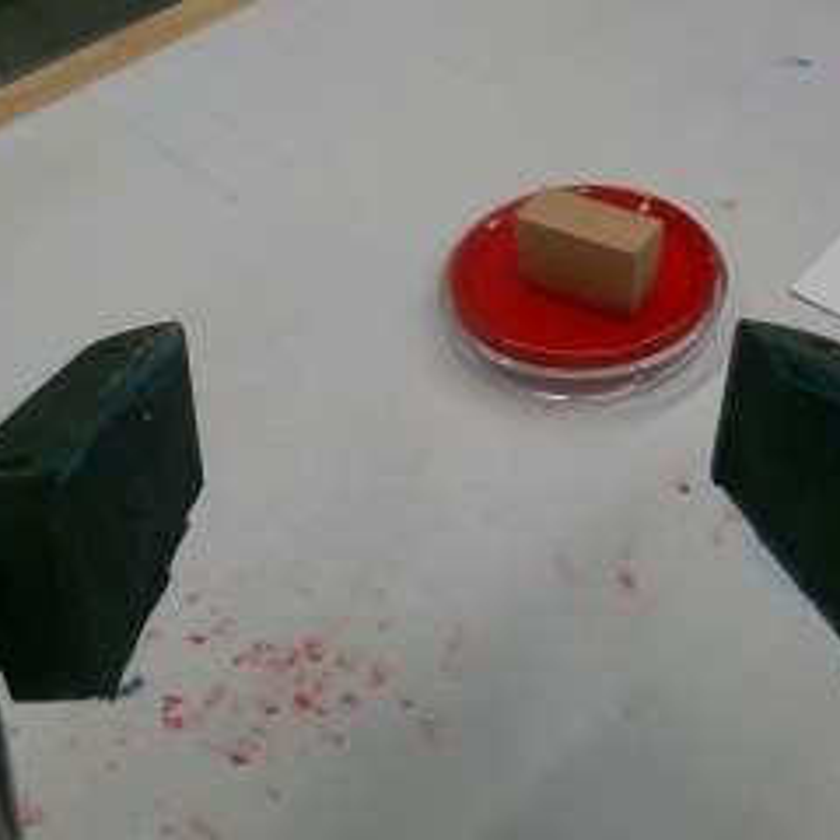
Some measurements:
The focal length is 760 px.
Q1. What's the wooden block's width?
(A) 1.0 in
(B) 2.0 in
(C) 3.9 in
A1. (A)

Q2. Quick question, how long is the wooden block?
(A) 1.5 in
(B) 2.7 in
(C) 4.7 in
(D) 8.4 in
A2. (A)

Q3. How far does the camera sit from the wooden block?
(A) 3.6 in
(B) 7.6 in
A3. (B)

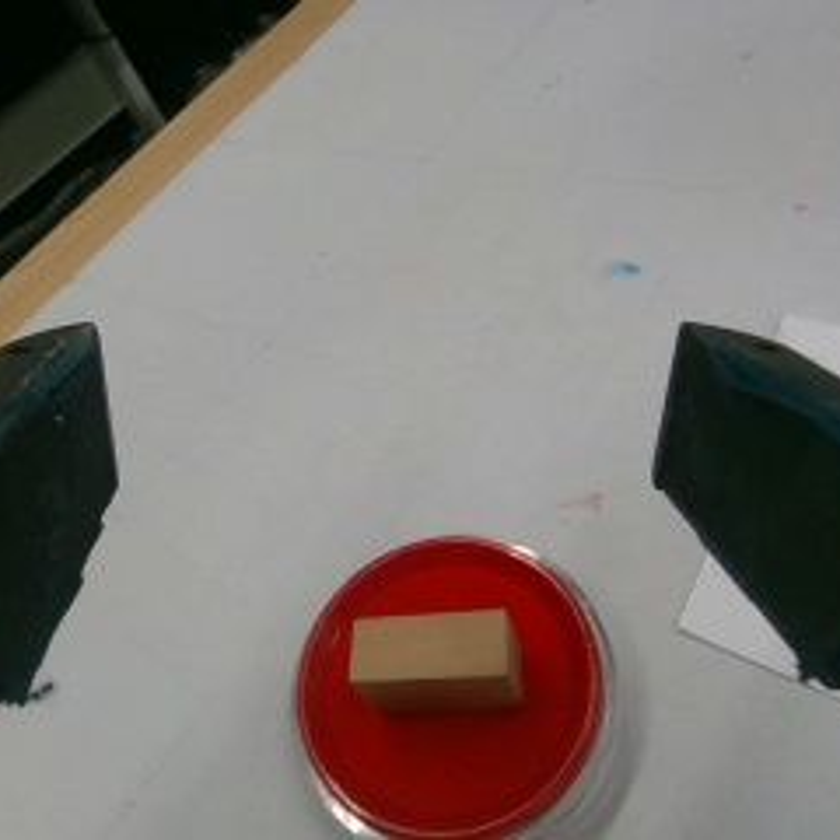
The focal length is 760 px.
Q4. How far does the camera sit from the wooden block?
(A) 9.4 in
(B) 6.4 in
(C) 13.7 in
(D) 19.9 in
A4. (B)

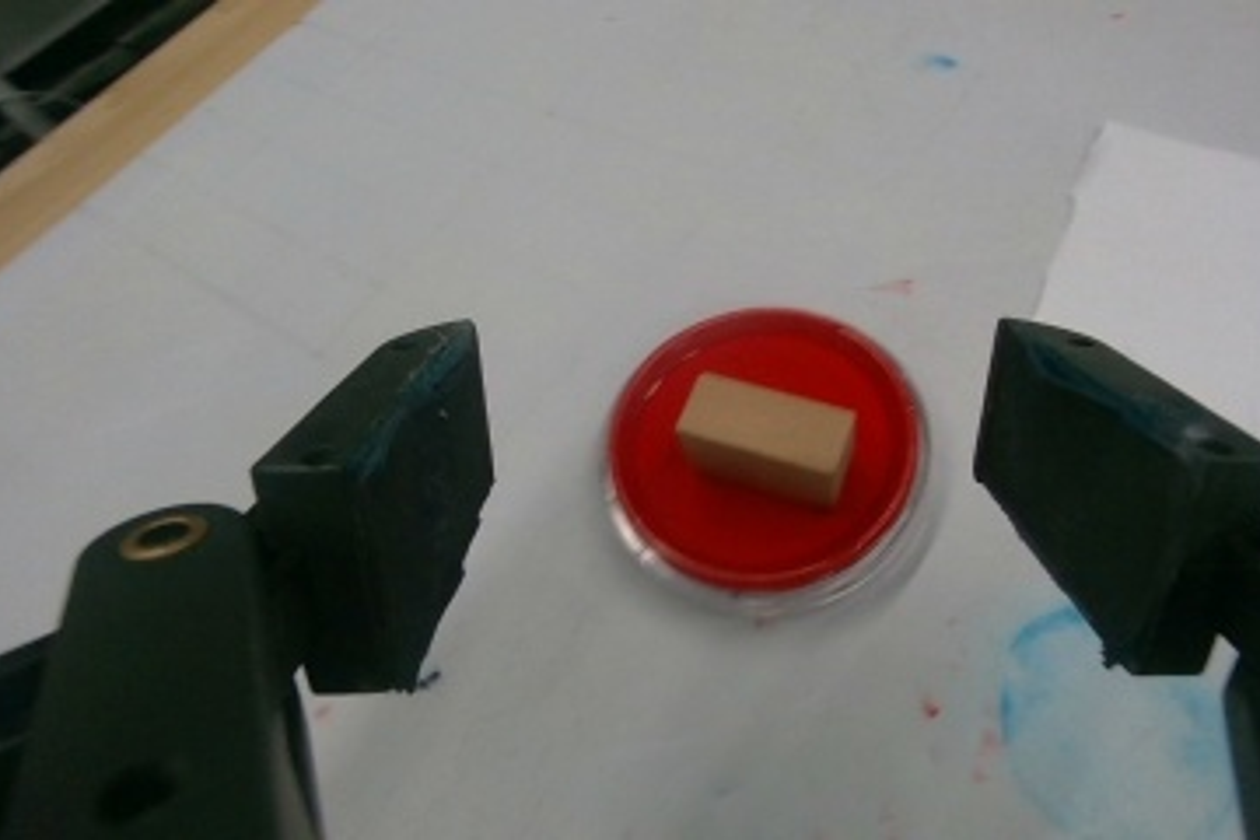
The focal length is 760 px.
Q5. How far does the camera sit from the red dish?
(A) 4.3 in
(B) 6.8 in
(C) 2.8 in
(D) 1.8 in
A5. (B)

